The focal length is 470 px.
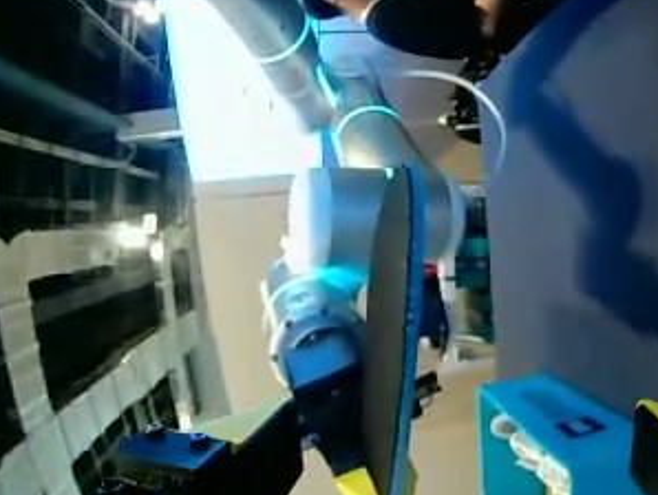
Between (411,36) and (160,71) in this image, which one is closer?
(411,36)

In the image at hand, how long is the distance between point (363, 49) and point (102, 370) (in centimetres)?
551.1

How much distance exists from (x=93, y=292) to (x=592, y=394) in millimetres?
6154

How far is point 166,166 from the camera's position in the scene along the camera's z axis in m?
6.693

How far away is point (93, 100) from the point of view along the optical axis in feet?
17.511

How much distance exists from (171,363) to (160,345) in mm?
393

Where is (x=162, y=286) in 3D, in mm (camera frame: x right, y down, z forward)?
(-2612, 588, 6896)

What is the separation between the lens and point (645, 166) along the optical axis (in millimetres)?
452

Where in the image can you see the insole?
[394,374]

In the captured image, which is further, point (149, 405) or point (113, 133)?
point (149, 405)

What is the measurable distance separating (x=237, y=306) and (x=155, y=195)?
16.002 ft

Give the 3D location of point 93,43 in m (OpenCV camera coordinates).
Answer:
(-3.239, -2.476, 5.104)

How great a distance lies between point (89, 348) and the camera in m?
5.451

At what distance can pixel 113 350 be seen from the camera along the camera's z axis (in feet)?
19.535

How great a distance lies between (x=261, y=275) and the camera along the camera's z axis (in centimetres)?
255.7

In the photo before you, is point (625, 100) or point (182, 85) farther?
point (182, 85)

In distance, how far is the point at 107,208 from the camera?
5857 mm

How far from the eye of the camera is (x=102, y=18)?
5137 mm
